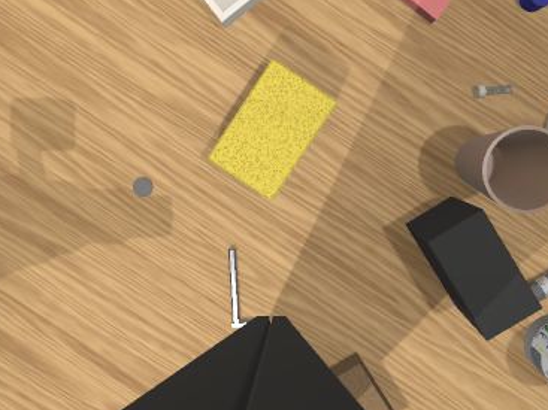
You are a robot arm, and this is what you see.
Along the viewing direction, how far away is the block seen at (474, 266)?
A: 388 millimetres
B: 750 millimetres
A

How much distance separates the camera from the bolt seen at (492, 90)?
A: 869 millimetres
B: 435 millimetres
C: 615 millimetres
B

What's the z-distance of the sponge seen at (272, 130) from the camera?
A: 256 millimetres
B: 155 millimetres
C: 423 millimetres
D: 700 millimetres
C

